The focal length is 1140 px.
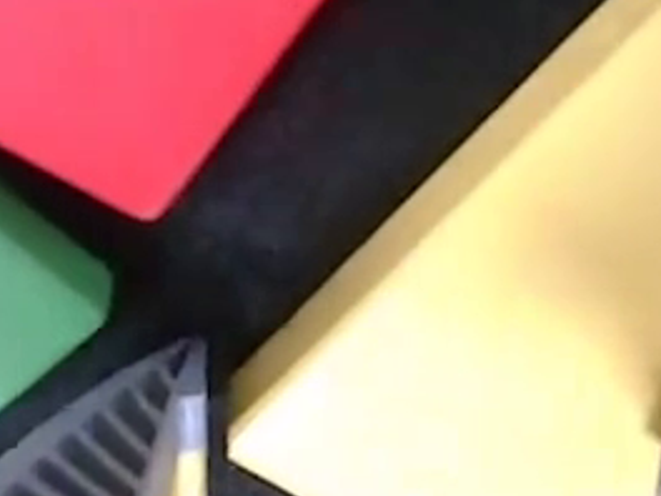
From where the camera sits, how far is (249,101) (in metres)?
0.106

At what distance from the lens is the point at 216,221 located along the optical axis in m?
0.113

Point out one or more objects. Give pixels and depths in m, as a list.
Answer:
- yellow triangle [537, 334]: 0.119 m

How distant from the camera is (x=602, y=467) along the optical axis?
129 mm

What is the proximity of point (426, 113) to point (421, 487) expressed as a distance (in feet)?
0.142

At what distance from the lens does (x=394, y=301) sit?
0.375ft

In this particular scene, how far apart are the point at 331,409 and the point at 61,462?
0.030 metres

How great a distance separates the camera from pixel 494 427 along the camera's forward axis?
124 mm

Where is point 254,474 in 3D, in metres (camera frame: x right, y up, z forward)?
(-0.008, -0.025, 0.126)

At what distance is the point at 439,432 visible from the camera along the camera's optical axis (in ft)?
0.406

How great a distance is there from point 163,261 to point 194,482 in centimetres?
2.2

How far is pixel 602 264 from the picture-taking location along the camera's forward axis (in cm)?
11.6

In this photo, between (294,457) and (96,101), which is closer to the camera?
(96,101)

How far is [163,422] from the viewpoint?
10.9 cm

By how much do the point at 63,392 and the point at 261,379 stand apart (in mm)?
21

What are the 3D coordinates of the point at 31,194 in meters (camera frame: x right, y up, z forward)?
(-0.029, 0.005, 0.109)

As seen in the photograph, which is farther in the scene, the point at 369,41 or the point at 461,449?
the point at 461,449
